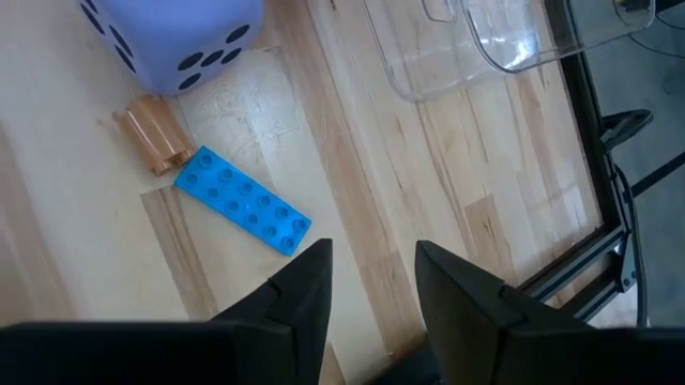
After a quarter turn clockwise of the image, which of the blue brick @ (x=210, y=180) or the purple die @ (x=177, y=39) lies closer to the right edge?
Answer:
the purple die
Which is nearer to bumping into the bottom border of the picture: the blue brick @ (x=210, y=180) or the purple die @ (x=177, y=39)?
Answer:
the blue brick
Should the gripper head left in the camera's view if it wants to get sideways closer to the purple die @ (x=177, y=39)?
Answer:
yes
